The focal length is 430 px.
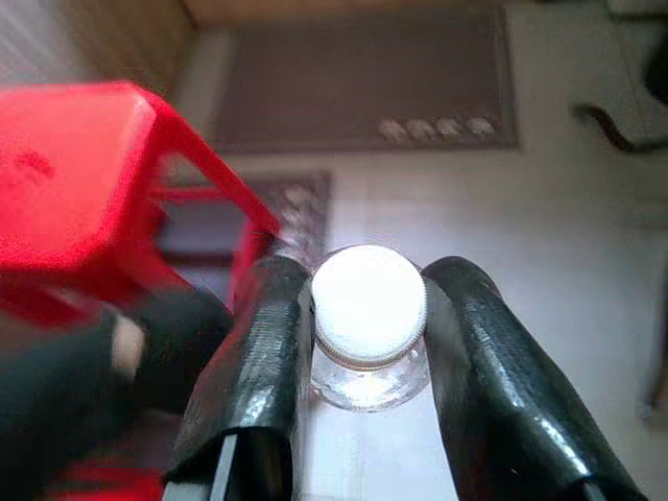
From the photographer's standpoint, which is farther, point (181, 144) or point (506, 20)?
point (506, 20)

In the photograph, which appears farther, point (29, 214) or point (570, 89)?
point (570, 89)

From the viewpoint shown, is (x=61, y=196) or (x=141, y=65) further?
(x=141, y=65)

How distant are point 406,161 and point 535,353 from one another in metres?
0.94

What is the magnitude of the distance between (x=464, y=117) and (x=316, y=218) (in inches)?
16.58

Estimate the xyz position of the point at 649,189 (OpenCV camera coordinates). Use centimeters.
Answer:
(61.5, -11.6, 85.0)

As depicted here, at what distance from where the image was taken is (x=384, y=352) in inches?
3.44

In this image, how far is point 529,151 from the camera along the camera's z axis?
36.37 inches

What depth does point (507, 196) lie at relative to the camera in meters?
0.89

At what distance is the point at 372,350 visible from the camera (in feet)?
0.29

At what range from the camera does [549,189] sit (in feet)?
2.89

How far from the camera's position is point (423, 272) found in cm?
9.8

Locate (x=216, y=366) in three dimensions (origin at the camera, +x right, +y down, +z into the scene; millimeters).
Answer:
(-18, 17, 63)

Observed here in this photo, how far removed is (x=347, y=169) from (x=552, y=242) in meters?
0.47

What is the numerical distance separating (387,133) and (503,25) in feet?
1.46

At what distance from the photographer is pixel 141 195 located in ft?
1.74

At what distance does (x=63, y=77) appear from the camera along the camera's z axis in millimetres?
867

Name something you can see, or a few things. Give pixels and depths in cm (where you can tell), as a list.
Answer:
- red stool [73, 188]: 50.1 cm
- water bottle [367, 325]
